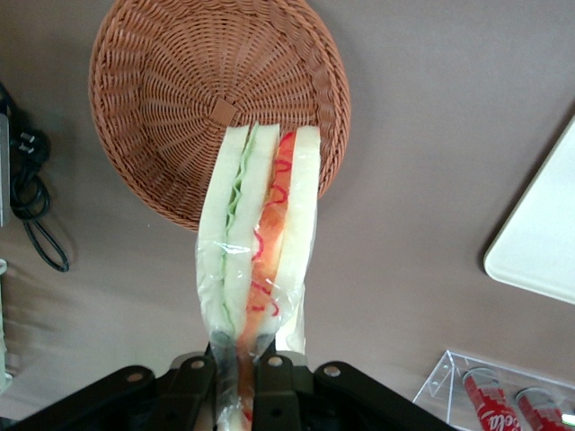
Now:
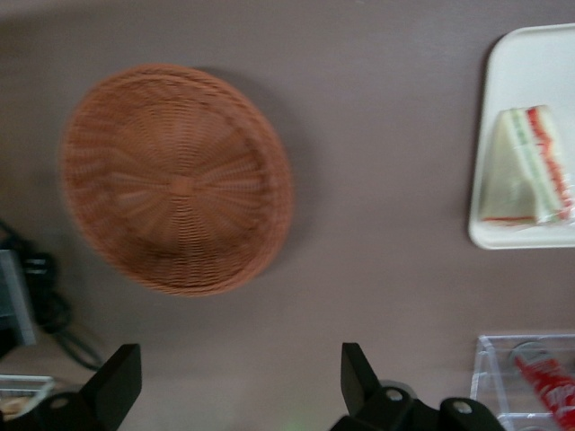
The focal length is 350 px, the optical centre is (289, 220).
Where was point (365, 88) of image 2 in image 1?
[452, 83]
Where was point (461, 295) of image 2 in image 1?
[447, 311]
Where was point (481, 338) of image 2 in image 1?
[446, 352]
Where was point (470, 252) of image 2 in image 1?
[473, 276]
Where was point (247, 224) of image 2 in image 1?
hidden
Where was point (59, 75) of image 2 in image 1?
out of view
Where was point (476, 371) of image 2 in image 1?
[429, 378]
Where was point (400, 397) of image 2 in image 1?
on the gripper
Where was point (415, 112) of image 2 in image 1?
[488, 127]
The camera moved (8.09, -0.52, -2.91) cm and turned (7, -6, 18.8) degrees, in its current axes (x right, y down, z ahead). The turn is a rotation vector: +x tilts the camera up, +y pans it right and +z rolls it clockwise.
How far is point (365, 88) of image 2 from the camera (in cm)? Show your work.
Match in image 1: (452, 83)
Lens distortion: small
Without the rotation = (452, 83) rotated by (-7, 6, -18.8) degrees = (442, 74)
Shift in x = 442 - 365 = 77 px
Pixels from centre = 442 - 289 = 153 px
Depth = (focal length * move right - pixels from centre * move ahead) / shift = (350 * 8.09 - 153 * (-2.91)) / 77 = (2831.5 - (-445.23)) / 77 = 3276.73 / 77 = 42.6 cm
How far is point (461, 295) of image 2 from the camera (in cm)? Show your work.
Match in image 1: (447, 311)
Lens distortion: small
Without the rotation = (447, 311) rotated by (-7, 6, -18.8) degrees = (530, 296)
Shift in x = 530 - 461 = 69 px
Pixels from centre = 530 - 289 = 241 px
Depth = (focal length * move right - pixels from centre * move ahead) / shift = (350 * 8.09 - 241 * (-2.91)) / 69 = (2831.5 - (-701.31)) / 69 = 3532.81 / 69 = 51.2 cm
